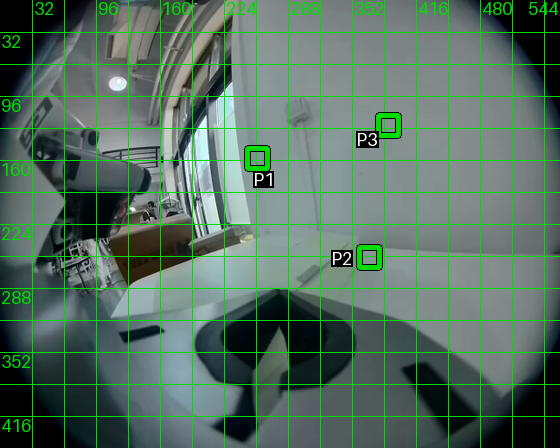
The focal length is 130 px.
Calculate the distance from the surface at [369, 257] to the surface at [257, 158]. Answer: The vector from the surface at [369, 257] to the surface at [257, 158] has a length of 59.8 cm.
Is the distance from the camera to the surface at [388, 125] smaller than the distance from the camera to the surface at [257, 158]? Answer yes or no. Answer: Yes.
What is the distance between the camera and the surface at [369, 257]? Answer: The surface at [369, 257] is at a depth of 25.9 cm.
